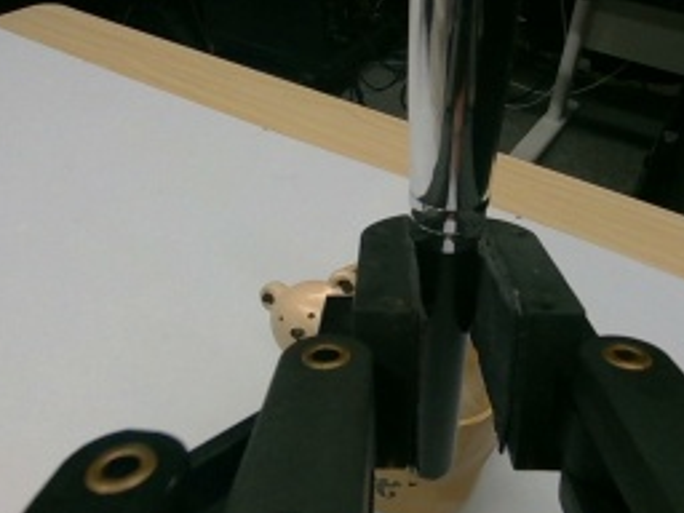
Quick one: depth of pixel (164, 426), in inches? Round it.
10 inches.

Which object has the greater depth, pixel (434, 81) or pixel (223, 351)?
Pixel (223, 351).

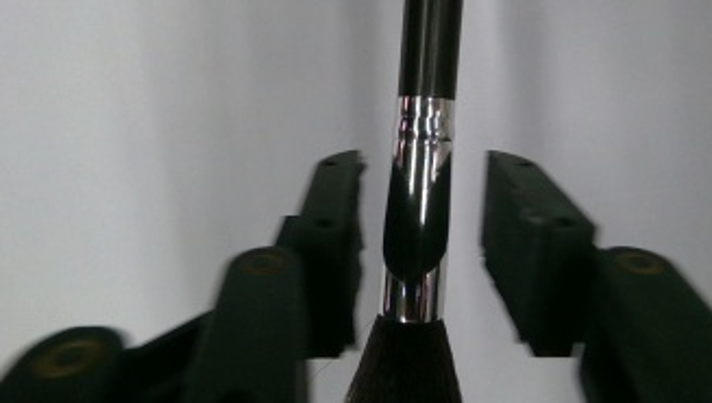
Quick one: depth of pixel (223, 184), in inches? Round it.
7 inches.

Which object has the greater depth, pixel (421, 330) or pixel (201, 144)?
Pixel (201, 144).

